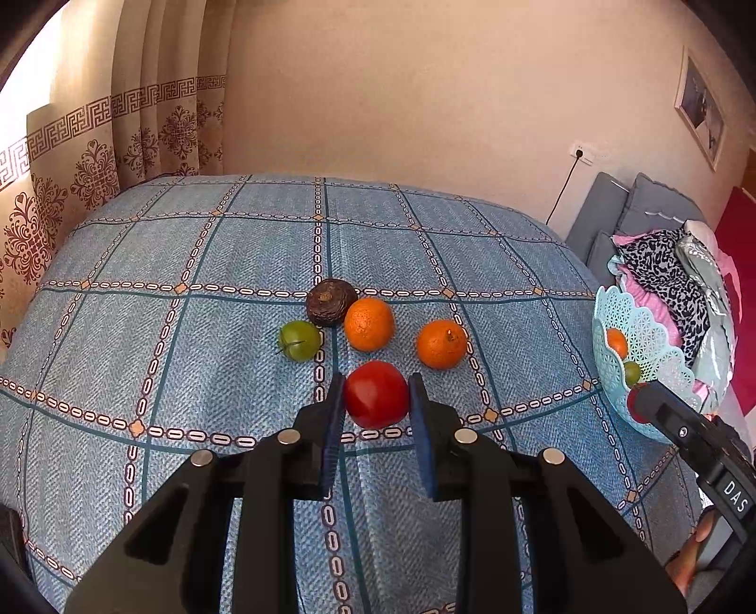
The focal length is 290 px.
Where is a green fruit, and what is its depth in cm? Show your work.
Location: (297, 337)
Edges: (283, 325), (315, 354)
Size in pixels = sqrt((315 - 283)**2 + (354 - 325)**2) = 43 px
Real size ~ 3.0 cm
Depth = focal length * real size / size in pixels = 290 * 3.0 / 43 = 20.2 cm
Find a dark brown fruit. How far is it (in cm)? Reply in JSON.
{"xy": [326, 303], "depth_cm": 22.1}
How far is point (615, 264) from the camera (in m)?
1.064
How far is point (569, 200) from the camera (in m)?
1.179
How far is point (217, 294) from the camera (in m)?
0.222
